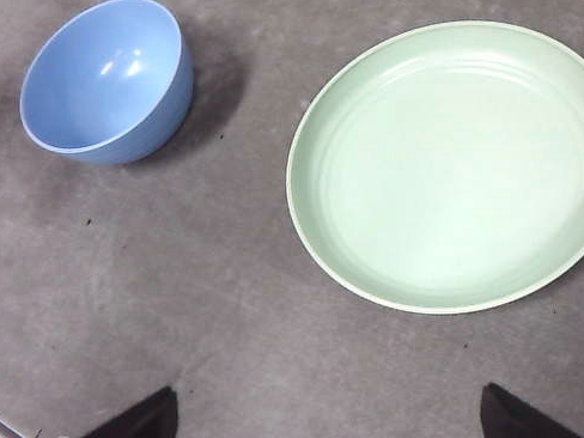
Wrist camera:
which way sideways does the green plate near 457,166 need to go in the picture to line up with the gripper?

Left

On the screen, which way vertically is the blue bowl near 108,79 from the green plate near 457,166? Up or down?

Up

Can you tell if your hand is to the left of the blue bowl near 108,79?

No

